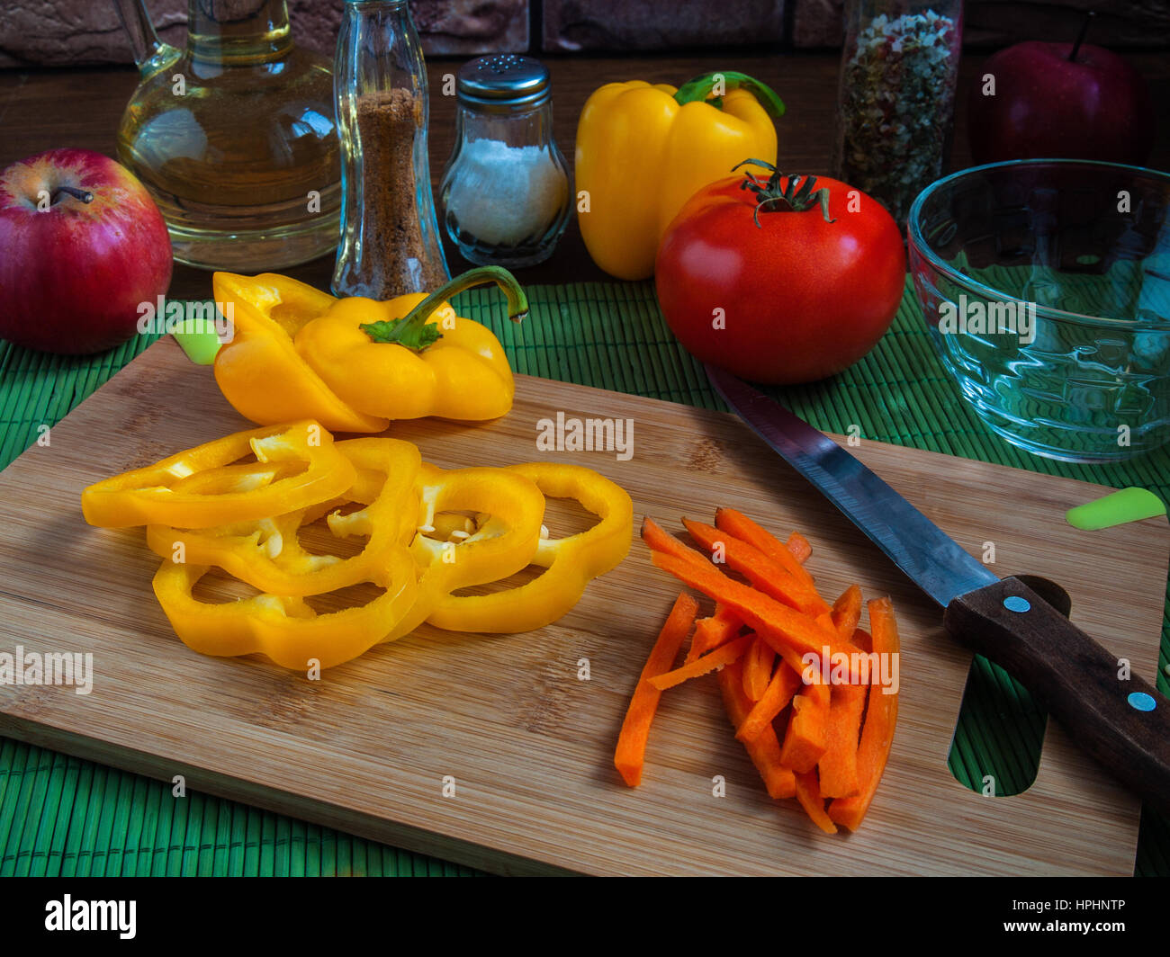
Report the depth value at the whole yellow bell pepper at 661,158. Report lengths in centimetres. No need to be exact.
about 66 cm

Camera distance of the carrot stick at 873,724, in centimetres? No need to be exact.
about 47 cm

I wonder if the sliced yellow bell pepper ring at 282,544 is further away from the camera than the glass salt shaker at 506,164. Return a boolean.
false

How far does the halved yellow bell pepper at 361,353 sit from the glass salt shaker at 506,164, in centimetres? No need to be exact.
about 14 cm

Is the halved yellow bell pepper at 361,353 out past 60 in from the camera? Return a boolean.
false

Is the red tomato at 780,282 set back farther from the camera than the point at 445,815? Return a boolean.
true

